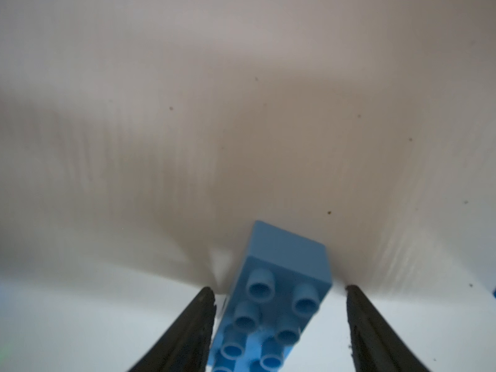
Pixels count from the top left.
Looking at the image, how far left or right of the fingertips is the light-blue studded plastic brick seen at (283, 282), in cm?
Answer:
right 0.3cm
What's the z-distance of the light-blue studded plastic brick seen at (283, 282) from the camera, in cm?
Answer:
7.4cm
